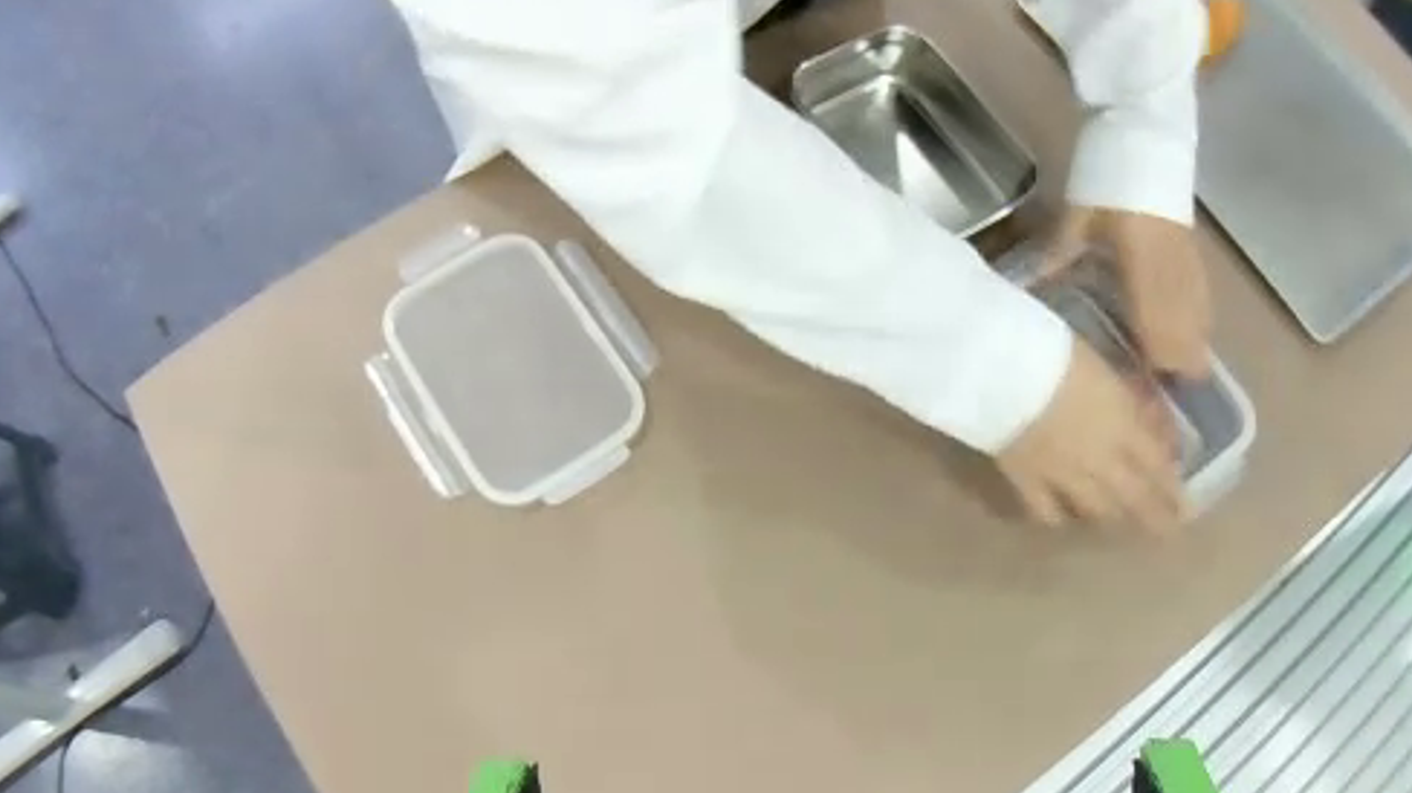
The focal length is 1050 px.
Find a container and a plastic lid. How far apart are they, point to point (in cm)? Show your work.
Container: at (886, 96), depth: about 81.0 cm
Plastic lid: at (528, 392), depth: about 69.3 cm
Gap across the image: about 35.5 cm
Depth gap = 81.0 - 69.3 = 11.7 cm
Distance = sqrt(gap across the image^2 + depth gap^2) = sqrt(35.5^2 + 11.7^2) = 37.4 cm
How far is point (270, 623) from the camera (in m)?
0.624
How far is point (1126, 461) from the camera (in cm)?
62.1
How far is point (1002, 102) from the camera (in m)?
0.830
